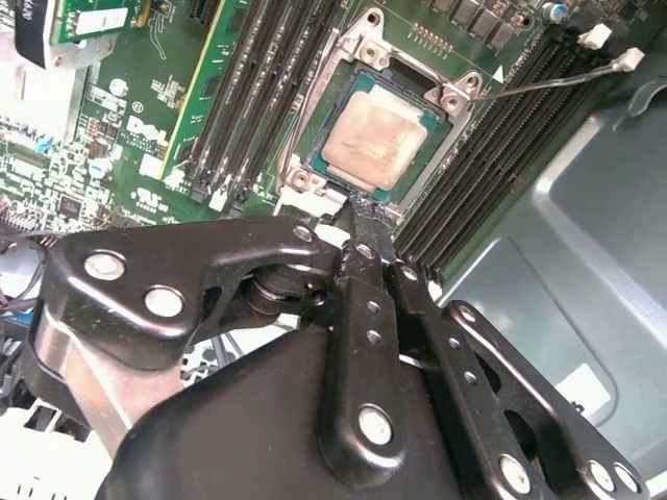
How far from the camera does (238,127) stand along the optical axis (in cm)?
20.5

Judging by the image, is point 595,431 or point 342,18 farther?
point 342,18

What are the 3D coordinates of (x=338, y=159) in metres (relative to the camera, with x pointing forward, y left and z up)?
(0.210, -0.003, 0.045)

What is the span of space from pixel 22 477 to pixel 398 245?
0.828 feet

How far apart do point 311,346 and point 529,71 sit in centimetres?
18.1

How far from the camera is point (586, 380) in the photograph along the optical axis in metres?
0.156

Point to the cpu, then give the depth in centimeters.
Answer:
[381, 142], 20.5 centimeters

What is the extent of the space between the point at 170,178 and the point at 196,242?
0.128m

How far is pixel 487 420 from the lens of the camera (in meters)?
0.074

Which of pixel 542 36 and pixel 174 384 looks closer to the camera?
pixel 174 384

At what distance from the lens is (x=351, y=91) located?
195 mm

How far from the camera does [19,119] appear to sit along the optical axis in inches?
7.75

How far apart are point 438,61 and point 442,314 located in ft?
0.429

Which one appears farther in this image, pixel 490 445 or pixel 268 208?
pixel 268 208

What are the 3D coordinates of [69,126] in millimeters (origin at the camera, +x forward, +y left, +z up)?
(201, 129, 60)

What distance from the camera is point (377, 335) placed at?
0.083m

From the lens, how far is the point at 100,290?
64mm

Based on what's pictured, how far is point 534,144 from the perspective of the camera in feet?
0.702
